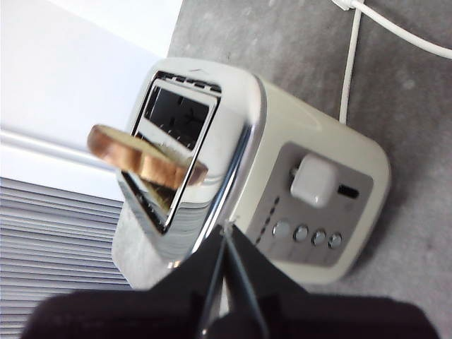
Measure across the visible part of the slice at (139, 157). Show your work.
Actual span ~ 8.1 cm
Opposite edges: (87, 137), (184, 175)
Apparent span = sqrt((184 - 87)**2 + (175 - 137)**2) = 104 px
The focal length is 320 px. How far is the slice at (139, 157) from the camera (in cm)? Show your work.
Distance from the camera = focal length * actual span / apparent span = 320 * 8.1 / 104 = 24.9 cm
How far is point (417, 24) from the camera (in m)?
0.319
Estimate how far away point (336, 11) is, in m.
0.414
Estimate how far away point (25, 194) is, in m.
0.991
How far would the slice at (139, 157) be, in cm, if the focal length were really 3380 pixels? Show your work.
Distance from the camera = focal length * actual span / apparent span = 3380 * 8.1 / 104 = 263.2 cm
